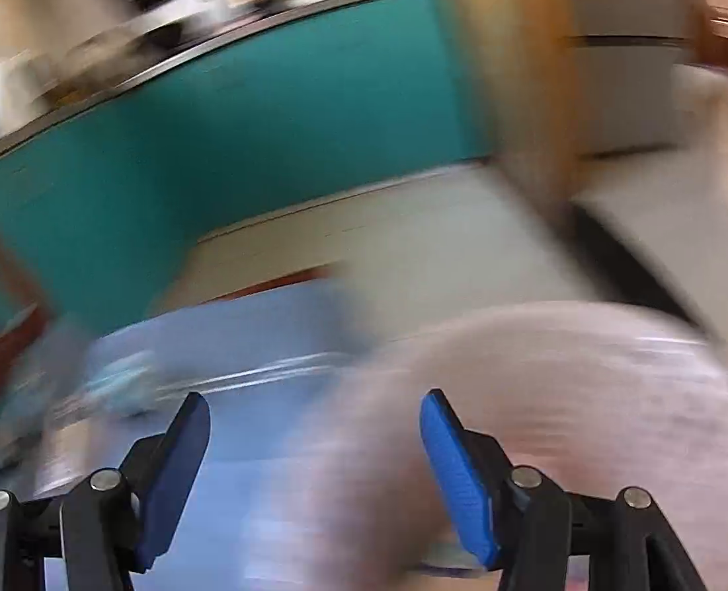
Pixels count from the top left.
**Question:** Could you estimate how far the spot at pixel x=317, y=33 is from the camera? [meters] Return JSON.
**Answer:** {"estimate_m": 1.246}

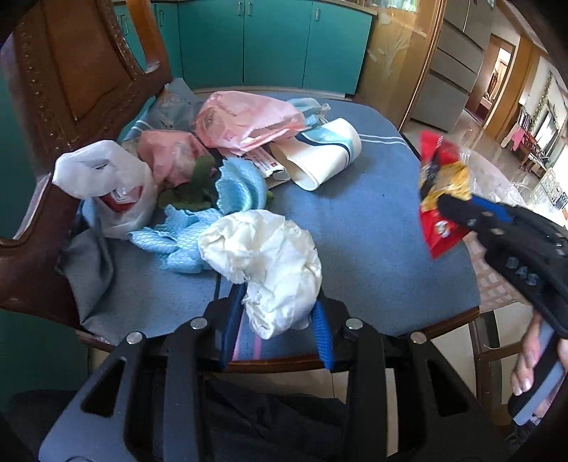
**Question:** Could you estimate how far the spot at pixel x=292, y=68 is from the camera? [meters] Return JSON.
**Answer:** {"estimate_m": 1.222}

